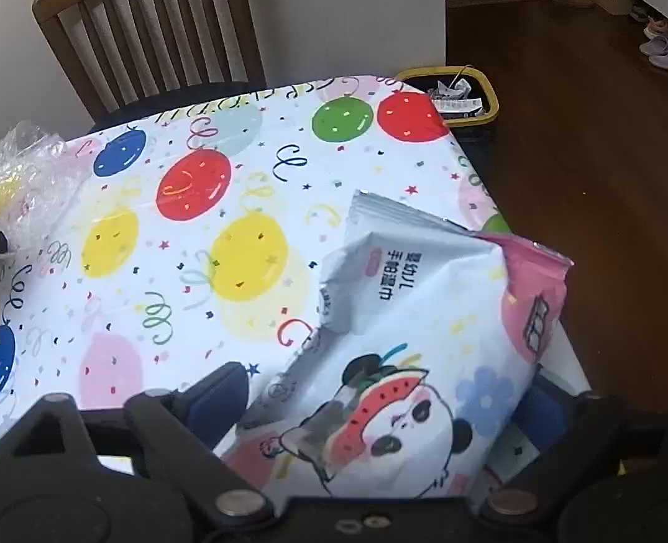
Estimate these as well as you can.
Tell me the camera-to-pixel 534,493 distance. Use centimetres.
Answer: Pixel 534,493 sits about 6.1 centimeters away.
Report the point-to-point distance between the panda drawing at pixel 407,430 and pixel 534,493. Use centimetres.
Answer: Just about 5.5 centimeters.
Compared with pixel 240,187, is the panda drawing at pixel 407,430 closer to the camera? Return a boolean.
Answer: true
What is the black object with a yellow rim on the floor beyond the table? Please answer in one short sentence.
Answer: It appears to be a waste bin.
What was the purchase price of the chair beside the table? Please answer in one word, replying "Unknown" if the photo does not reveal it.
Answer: Unknown
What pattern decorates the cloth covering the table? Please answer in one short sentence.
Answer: The cloth is decorated with colourful balloons, curling streamers and confetti.
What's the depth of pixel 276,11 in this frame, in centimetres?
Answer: I'd estimate 83.4 centimeters.
